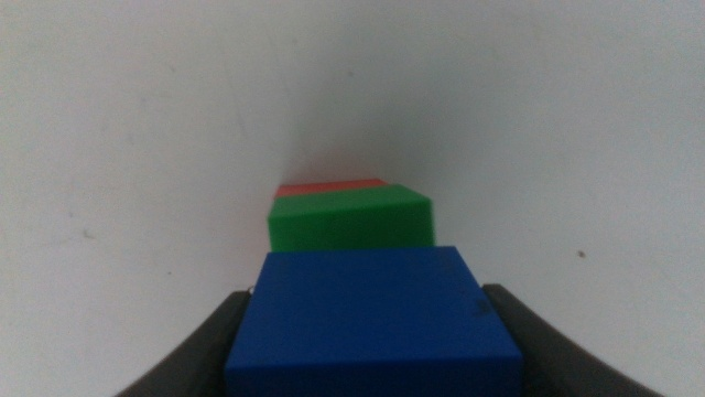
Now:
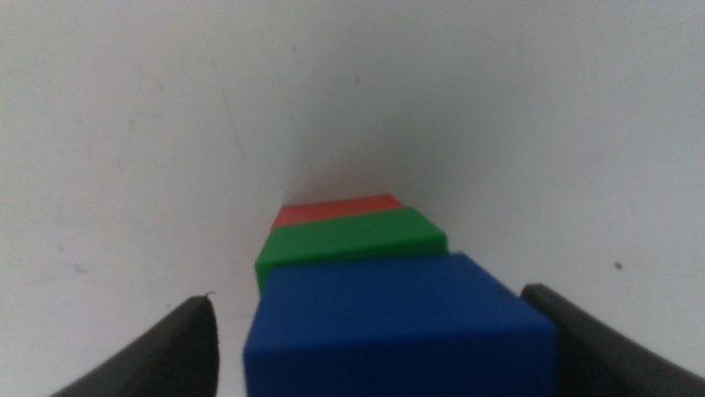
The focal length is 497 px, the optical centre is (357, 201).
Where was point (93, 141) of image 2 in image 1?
[107, 116]
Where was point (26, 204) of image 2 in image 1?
[41, 171]
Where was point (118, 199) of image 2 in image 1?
[127, 170]
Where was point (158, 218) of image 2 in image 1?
[163, 191]
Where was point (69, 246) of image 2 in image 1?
[79, 213]
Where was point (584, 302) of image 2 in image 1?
[550, 286]
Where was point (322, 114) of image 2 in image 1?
[320, 102]
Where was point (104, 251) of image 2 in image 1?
[111, 219]
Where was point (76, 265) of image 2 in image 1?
[84, 230]
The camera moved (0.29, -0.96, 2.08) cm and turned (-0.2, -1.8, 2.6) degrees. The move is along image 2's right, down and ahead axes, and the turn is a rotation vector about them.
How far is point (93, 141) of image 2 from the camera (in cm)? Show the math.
Match in image 1: (107, 116)
Lens distortion: small
Without the rotation = (107, 116) rotated by (0.2, 1.8, -2.6) degrees = (123, 126)
Disparity in x = 123 - 93 = 30 px
Pixels from centre = 123 - 357 = -234 px
Depth = (focal length * move right - pixels from centre * move ahead) / disparity = (497 * 0.29 - (-234) * 2.08) / 30 = (144.13 - (-486.72)) / 30 = 630.85 / 30 = 21.0 cm
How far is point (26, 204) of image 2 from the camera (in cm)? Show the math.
Match in image 1: (41, 171)
Lens distortion: small
Without the rotation = (41, 171) rotated by (0.2, 1.8, -2.6) degrees = (61, 184)
Disparity in x = 61 - 26 = 35 px
Pixels from centre = 61 - 357 = -296 px
Depth = (focal length * move right - pixels from centre * move ahead) / disparity = (497 * 0.29 - (-296) * 2.08) / 35 = (144.13 - (-615.68)) / 35 = 759.81 / 35 = 21.7 cm
